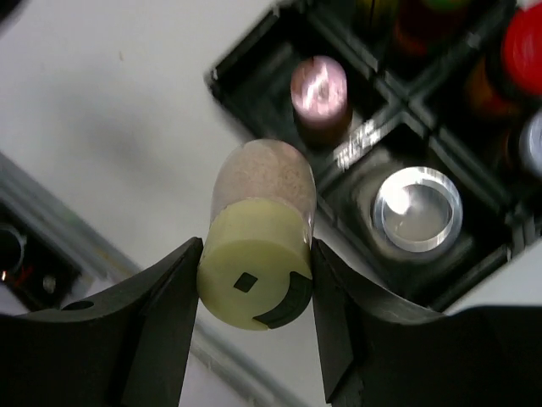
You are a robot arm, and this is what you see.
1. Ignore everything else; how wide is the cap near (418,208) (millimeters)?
Somewhere near 65 mm.
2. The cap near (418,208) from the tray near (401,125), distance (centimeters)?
I'd say 8.1 cm.
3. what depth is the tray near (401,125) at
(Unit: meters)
It's 0.292 m away.
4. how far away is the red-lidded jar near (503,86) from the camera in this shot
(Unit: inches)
It's 9.6 in away.
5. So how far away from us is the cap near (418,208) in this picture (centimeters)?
It's about 25.8 cm away.
